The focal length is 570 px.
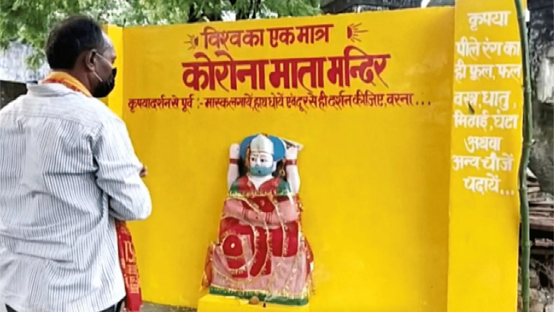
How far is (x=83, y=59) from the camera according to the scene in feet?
5.79

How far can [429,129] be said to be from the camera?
123 inches

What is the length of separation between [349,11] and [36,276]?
10.4ft

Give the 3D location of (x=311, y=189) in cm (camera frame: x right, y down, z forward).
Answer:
(20, 20, 338)

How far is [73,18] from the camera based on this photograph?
180 cm

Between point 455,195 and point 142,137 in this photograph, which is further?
point 142,137

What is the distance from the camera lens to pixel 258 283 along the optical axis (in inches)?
133

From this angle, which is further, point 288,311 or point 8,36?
point 8,36

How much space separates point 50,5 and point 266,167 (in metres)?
2.99

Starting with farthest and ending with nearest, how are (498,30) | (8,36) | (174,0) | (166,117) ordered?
(8,36) > (174,0) > (166,117) > (498,30)

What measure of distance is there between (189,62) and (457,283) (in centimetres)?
204

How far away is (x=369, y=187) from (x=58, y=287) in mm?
1994

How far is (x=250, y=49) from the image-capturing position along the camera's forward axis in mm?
3451

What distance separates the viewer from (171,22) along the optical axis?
5039 millimetres

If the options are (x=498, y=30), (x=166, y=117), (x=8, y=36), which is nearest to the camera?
(x=498, y=30)

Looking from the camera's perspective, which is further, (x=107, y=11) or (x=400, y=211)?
(x=107, y=11)

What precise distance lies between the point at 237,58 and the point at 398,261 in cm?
152

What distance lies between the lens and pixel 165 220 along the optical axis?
3.73 meters

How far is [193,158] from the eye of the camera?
363 centimetres

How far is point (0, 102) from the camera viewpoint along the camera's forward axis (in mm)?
5691

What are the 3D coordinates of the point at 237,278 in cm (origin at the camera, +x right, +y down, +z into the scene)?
(-24, 73, 342)

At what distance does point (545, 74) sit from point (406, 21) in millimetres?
791

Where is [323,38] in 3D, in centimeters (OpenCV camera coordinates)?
(27, -68, 330)
